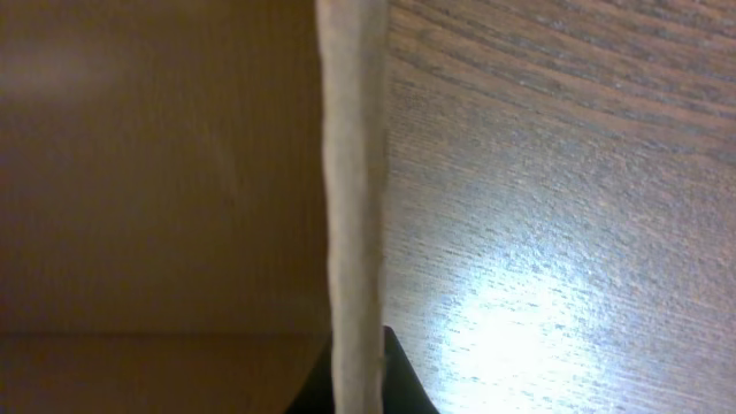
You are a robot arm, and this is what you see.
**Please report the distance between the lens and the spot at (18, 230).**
15.6cm

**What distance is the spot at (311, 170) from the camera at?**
14.4cm

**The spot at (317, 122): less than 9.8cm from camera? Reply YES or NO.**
NO

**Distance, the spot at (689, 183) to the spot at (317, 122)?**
13.4cm

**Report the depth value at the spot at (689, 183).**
13.1cm

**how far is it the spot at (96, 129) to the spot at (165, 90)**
3.3cm

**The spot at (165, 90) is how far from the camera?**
13.3cm

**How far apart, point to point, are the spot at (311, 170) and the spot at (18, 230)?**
12.8cm

